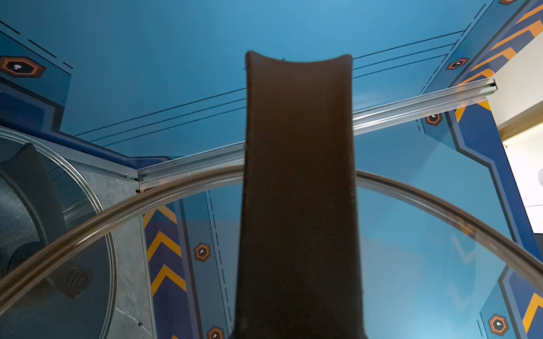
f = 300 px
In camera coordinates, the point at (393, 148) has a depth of 77.6 centimetres.
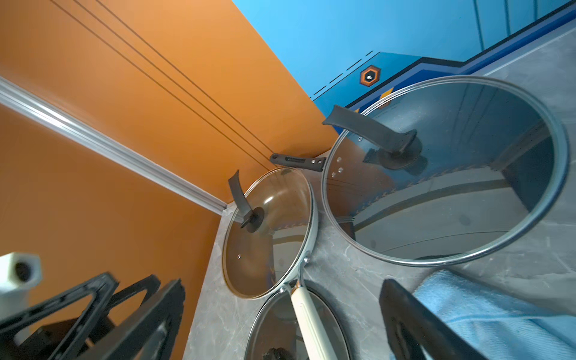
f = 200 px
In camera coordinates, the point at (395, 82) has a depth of 46.5 centimetres.
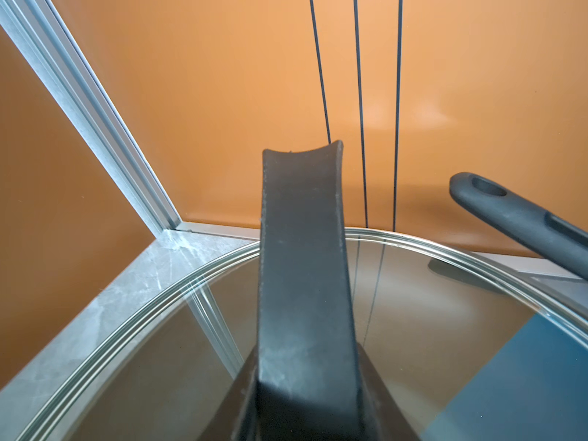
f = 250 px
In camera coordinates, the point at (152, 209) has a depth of 46.4 centimetres.
